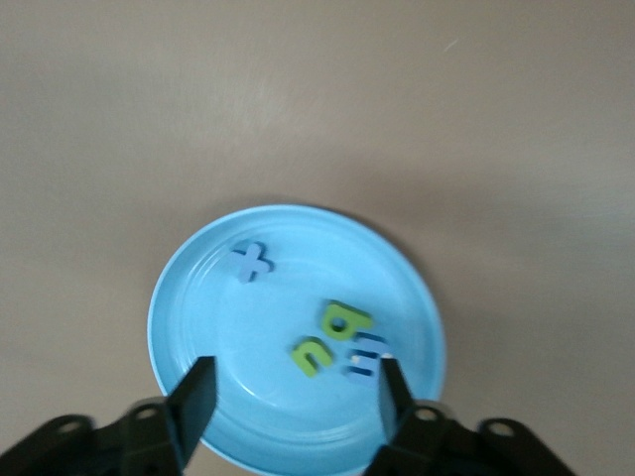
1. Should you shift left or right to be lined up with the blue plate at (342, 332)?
Confirmed: right.
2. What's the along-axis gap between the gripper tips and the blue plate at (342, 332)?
Roughly 9.6 centimeters.
